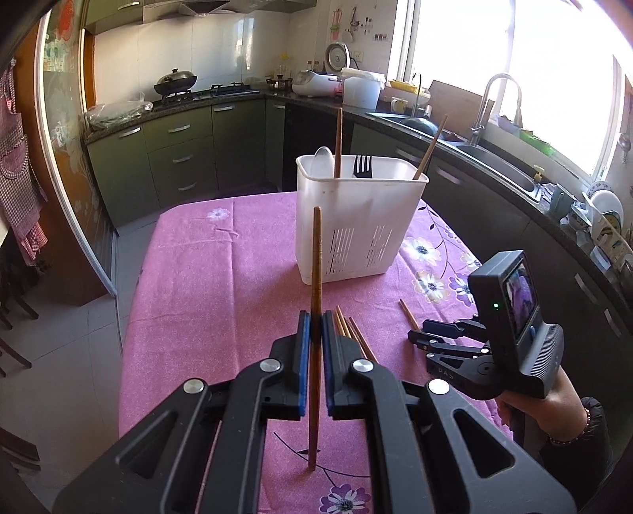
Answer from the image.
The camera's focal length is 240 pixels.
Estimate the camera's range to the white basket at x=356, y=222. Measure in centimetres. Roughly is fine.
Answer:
I'd estimate 26 centimetres.
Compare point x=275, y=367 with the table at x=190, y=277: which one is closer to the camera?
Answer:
That's point x=275, y=367.
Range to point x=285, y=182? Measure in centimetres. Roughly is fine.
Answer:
The depth is 167 centimetres.
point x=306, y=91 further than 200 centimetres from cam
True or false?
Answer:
false
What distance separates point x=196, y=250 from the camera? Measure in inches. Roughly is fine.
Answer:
Close to 14 inches.
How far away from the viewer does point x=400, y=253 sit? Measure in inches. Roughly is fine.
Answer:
Point x=400, y=253 sits about 15 inches away.
